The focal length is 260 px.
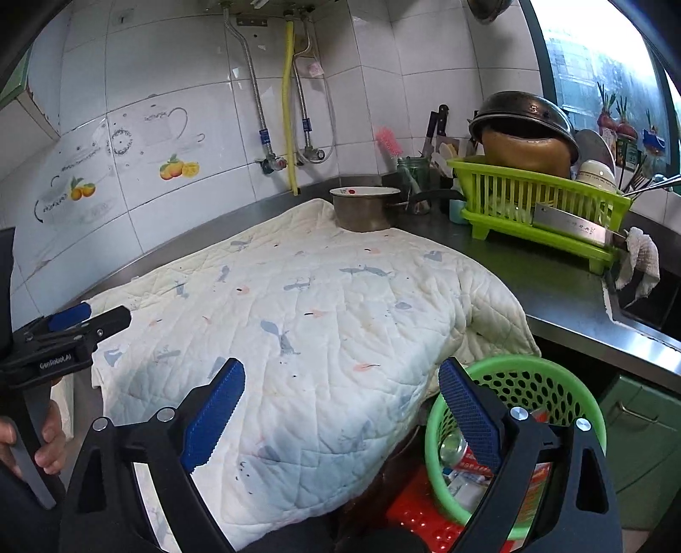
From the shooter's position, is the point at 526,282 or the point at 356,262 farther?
the point at 356,262

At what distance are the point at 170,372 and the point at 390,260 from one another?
422 mm

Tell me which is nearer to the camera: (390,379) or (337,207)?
(390,379)

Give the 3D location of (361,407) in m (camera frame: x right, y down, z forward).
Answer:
(0.023, 0.119, 0.245)

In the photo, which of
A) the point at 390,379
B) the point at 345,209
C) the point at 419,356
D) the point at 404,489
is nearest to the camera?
the point at 390,379

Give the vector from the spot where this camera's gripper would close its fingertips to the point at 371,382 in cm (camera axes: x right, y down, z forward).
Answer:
(3.3, 6.3, 13.7)

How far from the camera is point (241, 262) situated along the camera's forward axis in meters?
0.596

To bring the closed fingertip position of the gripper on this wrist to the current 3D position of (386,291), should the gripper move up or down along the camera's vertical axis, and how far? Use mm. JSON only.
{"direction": "up", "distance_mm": 33}

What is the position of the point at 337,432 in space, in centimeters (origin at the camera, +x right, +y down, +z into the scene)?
(-0.2, 13.8, 22.5)

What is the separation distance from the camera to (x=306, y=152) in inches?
26.65

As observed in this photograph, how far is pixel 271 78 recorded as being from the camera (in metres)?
0.537

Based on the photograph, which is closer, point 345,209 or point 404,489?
point 404,489

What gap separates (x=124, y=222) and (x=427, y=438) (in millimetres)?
680

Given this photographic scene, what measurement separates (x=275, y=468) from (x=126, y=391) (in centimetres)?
26.9

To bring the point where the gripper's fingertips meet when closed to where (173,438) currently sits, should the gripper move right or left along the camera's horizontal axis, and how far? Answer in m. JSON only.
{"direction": "left", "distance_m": 0.054}

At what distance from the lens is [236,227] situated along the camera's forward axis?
0.614 m

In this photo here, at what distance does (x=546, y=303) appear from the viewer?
0.321 m

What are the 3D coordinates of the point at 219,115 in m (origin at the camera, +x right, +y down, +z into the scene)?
(-0.296, -0.429, 0.495)

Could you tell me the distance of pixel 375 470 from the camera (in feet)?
0.967

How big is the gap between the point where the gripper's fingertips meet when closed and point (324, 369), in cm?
17.1

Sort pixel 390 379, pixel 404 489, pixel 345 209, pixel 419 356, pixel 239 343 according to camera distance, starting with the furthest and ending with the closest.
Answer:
pixel 345 209
pixel 404 489
pixel 239 343
pixel 419 356
pixel 390 379

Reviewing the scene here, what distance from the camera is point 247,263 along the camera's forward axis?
58.3 centimetres

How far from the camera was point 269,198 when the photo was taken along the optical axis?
0.663m

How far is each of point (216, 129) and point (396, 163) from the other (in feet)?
1.801

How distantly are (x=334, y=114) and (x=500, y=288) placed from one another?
0.705 metres

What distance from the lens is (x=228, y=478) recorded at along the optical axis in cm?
18.0

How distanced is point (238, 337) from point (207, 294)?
0.608ft
